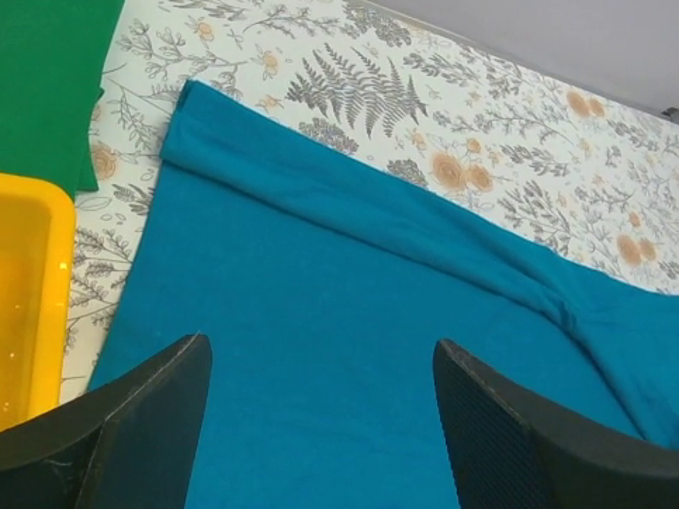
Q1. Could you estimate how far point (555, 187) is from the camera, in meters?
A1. about 0.612 meters

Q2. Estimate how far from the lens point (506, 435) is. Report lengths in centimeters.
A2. about 8.8 centimeters

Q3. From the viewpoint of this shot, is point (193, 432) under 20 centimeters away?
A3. yes

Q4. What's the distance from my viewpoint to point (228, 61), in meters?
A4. about 0.448 meters

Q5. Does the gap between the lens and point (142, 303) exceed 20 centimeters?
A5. yes

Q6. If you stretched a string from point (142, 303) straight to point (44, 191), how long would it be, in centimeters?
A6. about 9.2 centimeters

